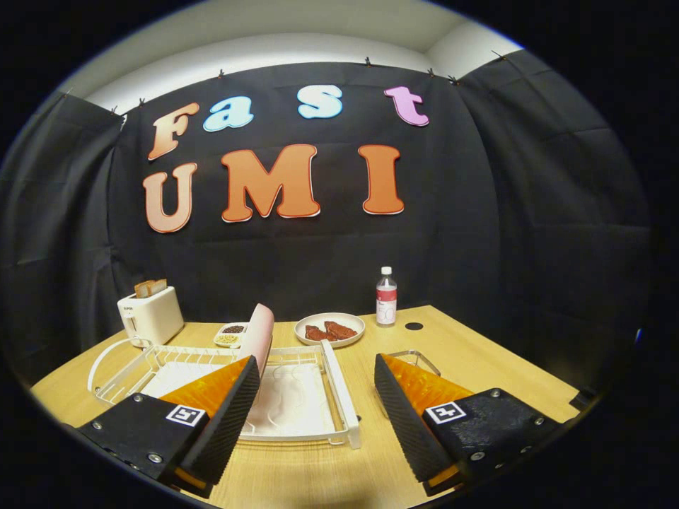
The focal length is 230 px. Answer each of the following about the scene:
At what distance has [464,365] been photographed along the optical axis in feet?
1.22

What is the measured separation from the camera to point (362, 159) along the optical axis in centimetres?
76.9

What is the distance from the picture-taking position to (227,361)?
429 mm

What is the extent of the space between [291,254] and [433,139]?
775 mm

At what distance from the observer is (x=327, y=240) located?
30.90 inches

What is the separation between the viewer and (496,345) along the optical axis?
1.385 feet

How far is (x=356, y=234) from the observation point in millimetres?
793

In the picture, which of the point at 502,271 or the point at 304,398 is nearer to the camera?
the point at 304,398

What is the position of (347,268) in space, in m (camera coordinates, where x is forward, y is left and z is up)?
(0.801, -0.029, -0.057)

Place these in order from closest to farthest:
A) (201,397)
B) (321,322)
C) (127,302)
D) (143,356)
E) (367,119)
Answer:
1. (201,397)
2. (143,356)
3. (127,302)
4. (321,322)
5. (367,119)

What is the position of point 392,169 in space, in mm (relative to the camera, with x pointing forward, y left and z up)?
(783, -199, 357)

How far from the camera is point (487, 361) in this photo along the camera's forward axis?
1.191 ft

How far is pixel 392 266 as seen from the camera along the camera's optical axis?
816 millimetres

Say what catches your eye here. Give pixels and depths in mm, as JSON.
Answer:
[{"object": "dish rack", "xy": [343, 399], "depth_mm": 199}, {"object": "wooden table", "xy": [492, 360], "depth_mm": 362}]

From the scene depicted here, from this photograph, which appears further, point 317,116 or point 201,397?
point 317,116

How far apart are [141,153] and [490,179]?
153.4 cm

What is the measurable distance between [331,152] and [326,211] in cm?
25.5

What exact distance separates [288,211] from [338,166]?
0.25 m
